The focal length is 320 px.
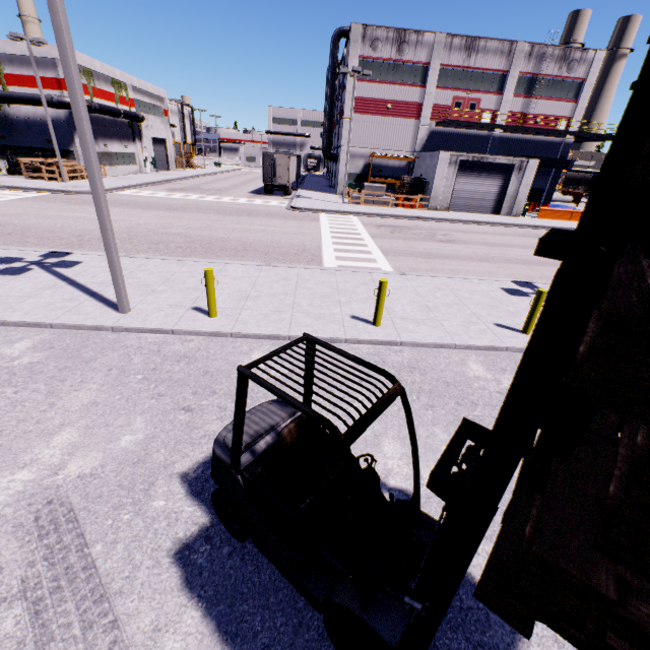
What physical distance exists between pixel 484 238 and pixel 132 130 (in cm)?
4497

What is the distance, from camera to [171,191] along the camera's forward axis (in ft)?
101

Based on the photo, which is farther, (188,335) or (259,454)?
(188,335)

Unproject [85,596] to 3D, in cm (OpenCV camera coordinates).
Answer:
(-222, 253, 302)

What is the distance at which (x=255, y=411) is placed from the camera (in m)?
3.64

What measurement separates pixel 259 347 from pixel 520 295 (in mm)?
9110

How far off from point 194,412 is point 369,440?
280 cm

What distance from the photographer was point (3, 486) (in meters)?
3.89

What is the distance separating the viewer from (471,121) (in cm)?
3412

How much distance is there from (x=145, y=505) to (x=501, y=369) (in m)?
6.86

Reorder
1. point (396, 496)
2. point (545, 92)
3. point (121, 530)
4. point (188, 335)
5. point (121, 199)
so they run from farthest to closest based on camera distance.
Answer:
point (545, 92) → point (121, 199) → point (188, 335) → point (396, 496) → point (121, 530)

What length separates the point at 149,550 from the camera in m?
3.40

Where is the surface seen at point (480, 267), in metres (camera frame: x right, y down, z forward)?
(7.10, -2.61, 14.80)

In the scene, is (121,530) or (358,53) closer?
(121,530)

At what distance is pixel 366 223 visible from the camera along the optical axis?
22844 mm

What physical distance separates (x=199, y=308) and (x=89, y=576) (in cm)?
595

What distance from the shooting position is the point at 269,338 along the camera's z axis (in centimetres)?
743

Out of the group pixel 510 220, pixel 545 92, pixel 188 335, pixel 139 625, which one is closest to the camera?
pixel 139 625

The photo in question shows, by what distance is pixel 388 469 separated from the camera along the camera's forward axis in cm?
452

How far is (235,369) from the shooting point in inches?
249

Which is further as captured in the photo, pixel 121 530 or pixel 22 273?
pixel 22 273

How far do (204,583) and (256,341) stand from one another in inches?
184

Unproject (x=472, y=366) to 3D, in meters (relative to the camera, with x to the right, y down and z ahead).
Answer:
(3.22, 0.90, 7.08)
